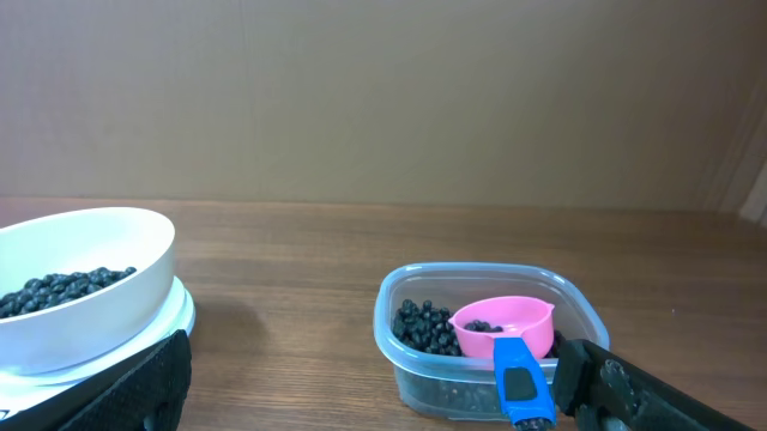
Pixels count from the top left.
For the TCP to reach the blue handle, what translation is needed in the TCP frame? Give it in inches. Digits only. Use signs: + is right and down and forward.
[2.9, 3.7, 3.1]
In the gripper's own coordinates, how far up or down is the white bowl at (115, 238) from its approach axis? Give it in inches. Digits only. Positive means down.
4.1
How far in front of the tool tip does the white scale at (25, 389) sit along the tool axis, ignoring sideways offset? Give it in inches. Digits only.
4.8
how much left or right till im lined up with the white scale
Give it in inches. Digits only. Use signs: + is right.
-9.8
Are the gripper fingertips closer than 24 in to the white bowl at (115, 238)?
yes
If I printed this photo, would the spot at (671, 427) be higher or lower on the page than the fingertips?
lower
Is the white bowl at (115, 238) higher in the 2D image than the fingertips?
yes
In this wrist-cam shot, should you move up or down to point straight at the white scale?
down
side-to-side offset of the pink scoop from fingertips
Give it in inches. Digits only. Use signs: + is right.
4.5
